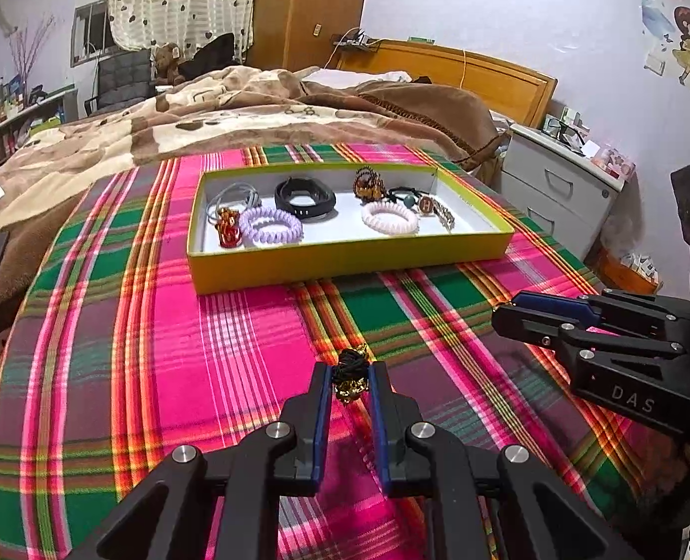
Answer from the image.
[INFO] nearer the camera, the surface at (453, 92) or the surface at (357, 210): The surface at (357, 210).
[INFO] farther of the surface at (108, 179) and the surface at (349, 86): The surface at (349, 86).
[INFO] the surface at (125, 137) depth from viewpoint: 622 millimetres.
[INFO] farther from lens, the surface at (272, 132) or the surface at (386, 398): The surface at (272, 132).
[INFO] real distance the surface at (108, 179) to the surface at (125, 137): 470 millimetres.
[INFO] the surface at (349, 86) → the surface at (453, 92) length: 678 millimetres.
